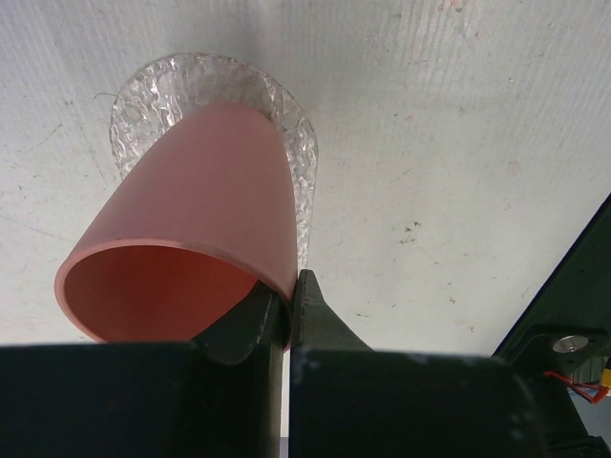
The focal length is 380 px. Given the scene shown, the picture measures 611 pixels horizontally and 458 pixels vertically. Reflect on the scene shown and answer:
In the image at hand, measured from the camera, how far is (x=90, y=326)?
0.422ft

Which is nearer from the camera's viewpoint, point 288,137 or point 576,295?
point 288,137

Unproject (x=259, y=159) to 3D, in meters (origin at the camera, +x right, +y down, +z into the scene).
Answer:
(-0.017, -0.029, 0.147)

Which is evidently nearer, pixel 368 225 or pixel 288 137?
pixel 288 137

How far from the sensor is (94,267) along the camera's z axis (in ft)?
0.42

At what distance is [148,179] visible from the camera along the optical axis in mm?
124

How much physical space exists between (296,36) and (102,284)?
0.441 feet

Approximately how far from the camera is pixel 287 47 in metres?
0.17

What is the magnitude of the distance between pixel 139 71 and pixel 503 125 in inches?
7.49

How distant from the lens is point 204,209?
111 mm

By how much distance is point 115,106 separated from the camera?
0.644 feet

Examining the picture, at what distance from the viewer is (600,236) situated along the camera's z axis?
25.5cm

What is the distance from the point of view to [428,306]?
1.052ft

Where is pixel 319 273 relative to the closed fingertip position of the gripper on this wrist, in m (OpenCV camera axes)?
(0.017, 0.014, 0.143)

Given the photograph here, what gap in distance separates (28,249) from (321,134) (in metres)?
0.24

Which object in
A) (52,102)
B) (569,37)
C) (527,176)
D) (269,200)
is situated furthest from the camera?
(527,176)

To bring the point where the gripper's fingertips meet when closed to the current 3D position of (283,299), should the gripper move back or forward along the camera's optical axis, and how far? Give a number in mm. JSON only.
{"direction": "back", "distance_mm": 39}

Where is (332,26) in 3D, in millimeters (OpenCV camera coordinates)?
(13, -94, 168)

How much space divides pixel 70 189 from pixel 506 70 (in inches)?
10.23

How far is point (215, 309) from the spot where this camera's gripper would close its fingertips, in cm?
4.1

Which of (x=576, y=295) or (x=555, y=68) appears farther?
(x=576, y=295)

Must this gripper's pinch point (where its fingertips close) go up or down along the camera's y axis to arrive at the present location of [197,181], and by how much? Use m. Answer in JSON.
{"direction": "up", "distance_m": 0.034}

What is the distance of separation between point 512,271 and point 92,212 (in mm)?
307

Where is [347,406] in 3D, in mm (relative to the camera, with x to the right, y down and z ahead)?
(4, 14, 30)

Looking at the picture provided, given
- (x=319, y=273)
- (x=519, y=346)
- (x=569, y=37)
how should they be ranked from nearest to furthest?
(x=569, y=37), (x=319, y=273), (x=519, y=346)

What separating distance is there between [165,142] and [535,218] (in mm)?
232

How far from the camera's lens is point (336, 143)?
21.1cm
